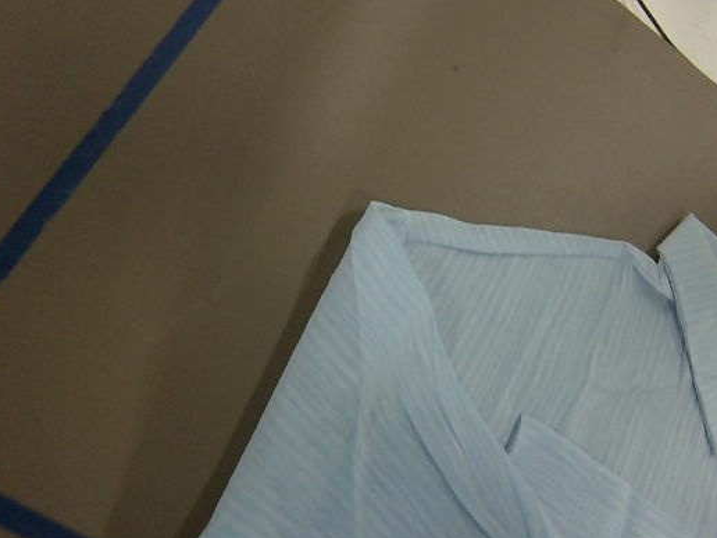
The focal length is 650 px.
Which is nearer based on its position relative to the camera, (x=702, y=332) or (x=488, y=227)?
(x=488, y=227)

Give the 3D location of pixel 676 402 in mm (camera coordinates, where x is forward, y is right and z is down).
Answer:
(353, 179, 75)

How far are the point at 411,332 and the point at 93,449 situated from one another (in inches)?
5.76

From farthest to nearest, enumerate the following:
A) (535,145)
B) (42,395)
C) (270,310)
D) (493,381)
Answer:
(535,145) > (493,381) > (270,310) > (42,395)

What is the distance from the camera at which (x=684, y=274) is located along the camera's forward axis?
367mm

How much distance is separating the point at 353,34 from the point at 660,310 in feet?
0.75

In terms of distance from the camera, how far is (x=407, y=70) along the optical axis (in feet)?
1.12

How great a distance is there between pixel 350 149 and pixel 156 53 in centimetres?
9.8

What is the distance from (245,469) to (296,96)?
0.575 feet

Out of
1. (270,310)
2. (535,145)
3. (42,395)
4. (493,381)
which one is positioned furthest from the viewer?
(535,145)

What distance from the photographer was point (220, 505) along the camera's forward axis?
0.874 feet

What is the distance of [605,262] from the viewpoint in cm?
35.7

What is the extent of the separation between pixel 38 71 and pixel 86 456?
162mm

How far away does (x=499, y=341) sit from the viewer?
0.33 metres

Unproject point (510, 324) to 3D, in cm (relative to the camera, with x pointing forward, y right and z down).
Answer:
(33.0, 7.9, 2.9)

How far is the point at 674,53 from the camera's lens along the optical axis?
1.345 ft

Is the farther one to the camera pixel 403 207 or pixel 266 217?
pixel 403 207

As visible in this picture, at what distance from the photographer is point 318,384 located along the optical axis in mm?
290

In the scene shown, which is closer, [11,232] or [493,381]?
[11,232]

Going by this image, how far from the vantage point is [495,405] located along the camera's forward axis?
317mm

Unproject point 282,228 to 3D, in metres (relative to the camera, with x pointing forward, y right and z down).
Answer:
(0.302, -0.035, -0.019)

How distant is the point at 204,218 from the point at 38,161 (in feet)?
0.23

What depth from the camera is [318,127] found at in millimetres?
319
